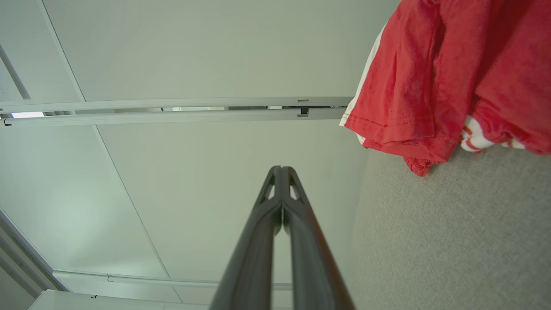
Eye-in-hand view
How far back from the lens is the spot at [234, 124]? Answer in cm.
Close to 43.1 cm.
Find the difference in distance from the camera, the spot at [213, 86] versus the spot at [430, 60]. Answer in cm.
Around 27.3 cm, I think.
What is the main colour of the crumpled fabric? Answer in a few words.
Bright red
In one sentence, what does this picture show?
A gripper's dark fingers point into a scene with a crumpled piece of fabric on a grey, textured surface, beside large pale panels.
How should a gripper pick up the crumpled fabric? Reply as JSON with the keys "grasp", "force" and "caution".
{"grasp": "pinch a raised fold between the fingertips", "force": "gentle but firm", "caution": "lift slowly so the fabric does not slip or snag"}
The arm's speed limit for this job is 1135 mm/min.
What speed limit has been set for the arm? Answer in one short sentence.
The arm's speed limit is 1135 mm/min.
